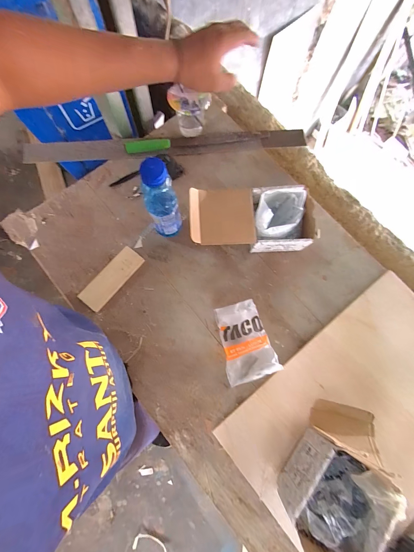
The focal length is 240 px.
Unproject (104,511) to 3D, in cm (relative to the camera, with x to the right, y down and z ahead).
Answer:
(-46.9, 107.8, 110.1)

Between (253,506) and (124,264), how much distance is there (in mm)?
536

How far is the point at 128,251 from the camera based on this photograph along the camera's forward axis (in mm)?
540

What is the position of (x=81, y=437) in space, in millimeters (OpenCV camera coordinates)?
(-132, 171, 254)

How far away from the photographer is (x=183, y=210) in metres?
0.580

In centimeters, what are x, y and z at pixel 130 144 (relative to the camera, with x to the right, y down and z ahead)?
(-19.1, -32.9, 60.2)

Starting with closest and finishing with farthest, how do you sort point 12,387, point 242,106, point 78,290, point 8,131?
1. point 12,387
2. point 78,290
3. point 242,106
4. point 8,131

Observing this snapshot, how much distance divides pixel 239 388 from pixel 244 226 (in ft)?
1.086

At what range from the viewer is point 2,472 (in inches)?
6.40

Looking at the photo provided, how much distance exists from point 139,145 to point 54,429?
0.599 meters

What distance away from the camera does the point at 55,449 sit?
212 mm

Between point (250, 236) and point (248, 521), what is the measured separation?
53.2 cm

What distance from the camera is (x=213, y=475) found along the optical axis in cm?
45.9

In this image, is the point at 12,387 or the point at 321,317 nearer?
the point at 12,387

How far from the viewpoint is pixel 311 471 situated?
1.293 feet

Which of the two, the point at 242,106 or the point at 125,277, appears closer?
the point at 125,277

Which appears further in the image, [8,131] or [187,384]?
[8,131]

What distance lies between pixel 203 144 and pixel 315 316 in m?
0.500

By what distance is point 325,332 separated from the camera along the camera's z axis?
1.691 ft

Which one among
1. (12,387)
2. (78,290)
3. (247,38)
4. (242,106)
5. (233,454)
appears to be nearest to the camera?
(12,387)

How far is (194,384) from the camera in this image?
49.5 cm

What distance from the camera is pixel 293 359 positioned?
1.669ft

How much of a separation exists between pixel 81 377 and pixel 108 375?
0.061m
